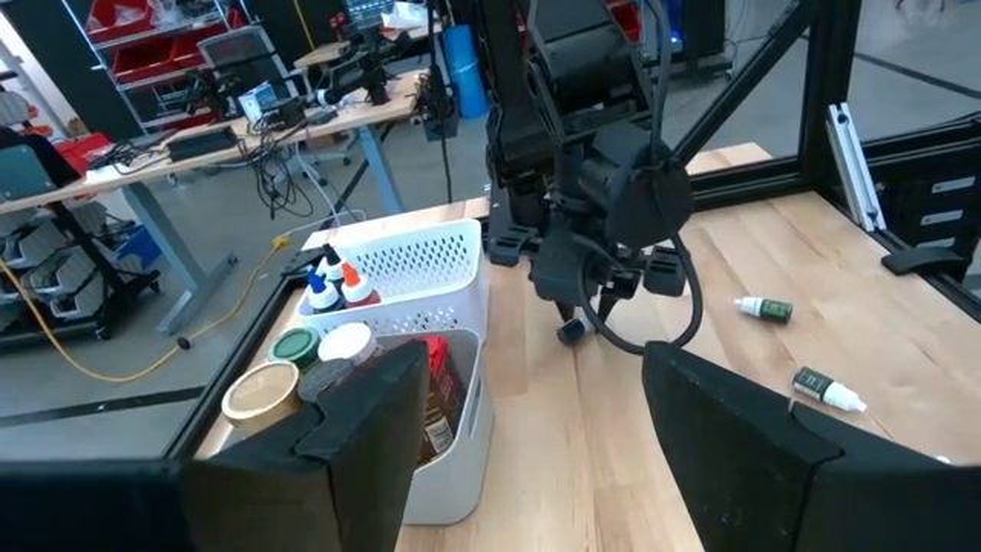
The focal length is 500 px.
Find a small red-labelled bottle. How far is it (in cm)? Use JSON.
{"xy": [359, 292], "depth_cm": 49.9}
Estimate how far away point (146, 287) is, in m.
2.852
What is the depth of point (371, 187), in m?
3.496
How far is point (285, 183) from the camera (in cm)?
356.3
